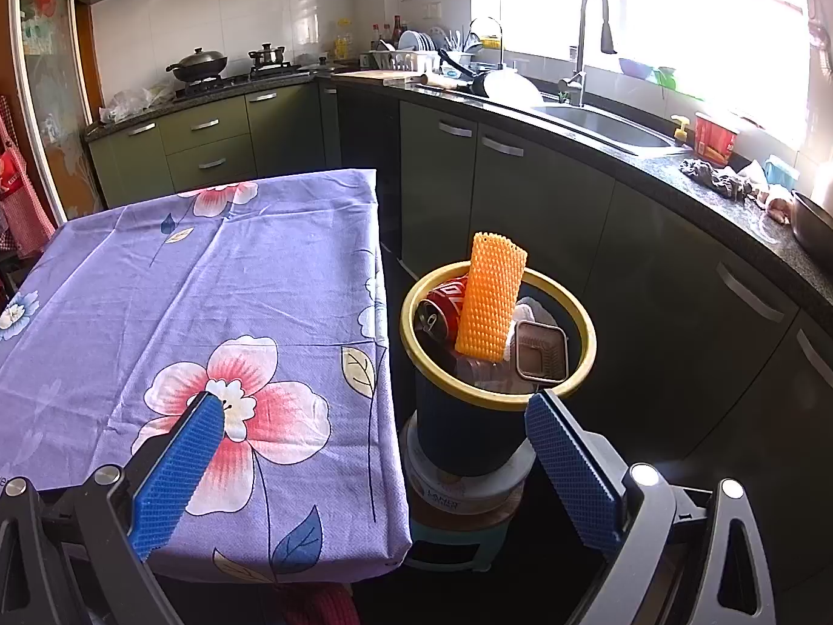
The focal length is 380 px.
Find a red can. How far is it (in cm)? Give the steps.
Pixel: (439, 311)
Edge pixels: (419, 302), (460, 310)
Size in the image = √((460 − 419)² + (310 − 302)²) = 42 px
Real size ≈ 4.9 cm
Distance from the camera = focal length × real size ÷ size in the image = 380 × 4.9 ÷ 42 = 44.3 cm
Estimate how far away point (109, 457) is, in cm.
23.1
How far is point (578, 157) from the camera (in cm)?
59.6
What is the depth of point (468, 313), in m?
0.403
